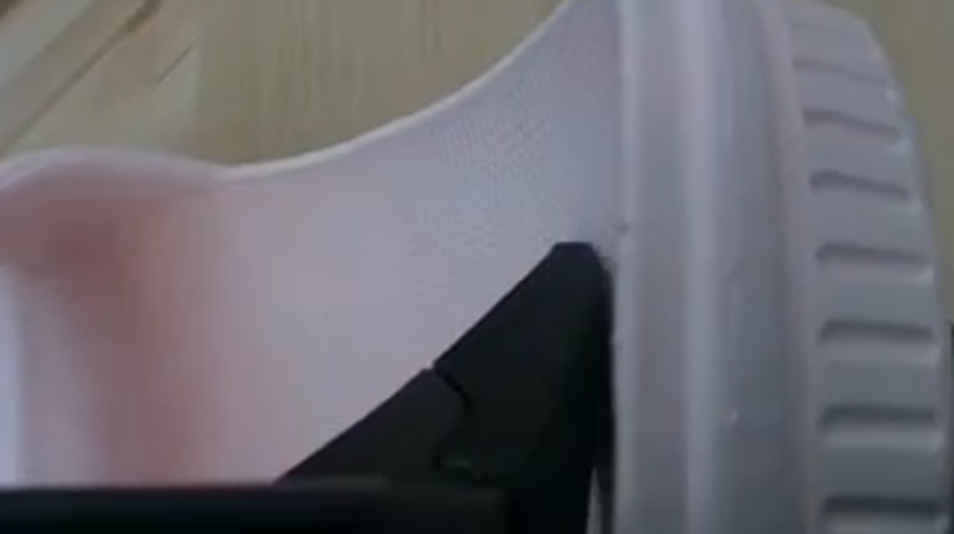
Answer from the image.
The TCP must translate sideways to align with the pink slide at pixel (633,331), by 0.8 cm left.
